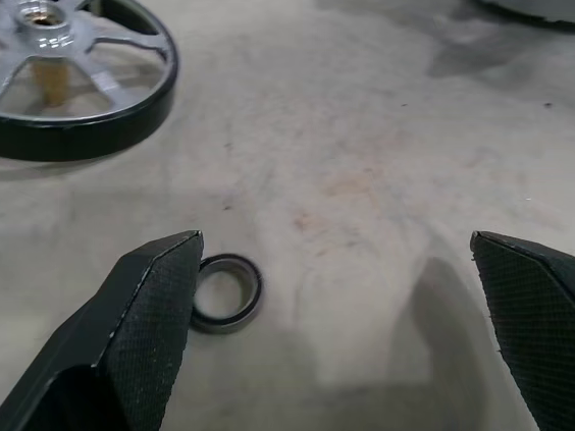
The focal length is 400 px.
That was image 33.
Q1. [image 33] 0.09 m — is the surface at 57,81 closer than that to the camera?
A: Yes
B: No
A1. B: No

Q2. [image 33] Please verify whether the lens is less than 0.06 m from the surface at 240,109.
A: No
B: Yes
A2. A: No

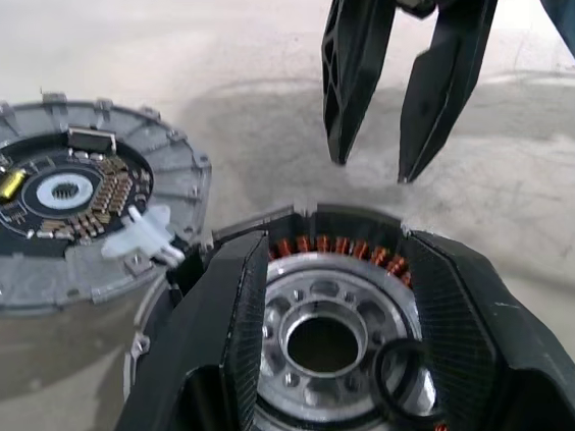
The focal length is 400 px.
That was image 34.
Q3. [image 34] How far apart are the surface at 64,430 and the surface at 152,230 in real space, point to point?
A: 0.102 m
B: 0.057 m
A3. B: 0.057 m

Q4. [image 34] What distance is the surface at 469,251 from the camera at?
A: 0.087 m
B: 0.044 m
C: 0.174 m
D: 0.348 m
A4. A: 0.087 m

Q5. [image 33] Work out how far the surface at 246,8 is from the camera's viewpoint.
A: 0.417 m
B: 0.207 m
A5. B: 0.207 m

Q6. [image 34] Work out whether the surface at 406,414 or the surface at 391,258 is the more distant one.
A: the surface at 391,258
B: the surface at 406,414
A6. A: the surface at 391,258

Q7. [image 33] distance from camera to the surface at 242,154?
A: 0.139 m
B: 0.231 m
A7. A: 0.139 m

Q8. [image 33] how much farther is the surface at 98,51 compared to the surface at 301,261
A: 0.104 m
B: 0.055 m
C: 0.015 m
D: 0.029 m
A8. B: 0.055 m

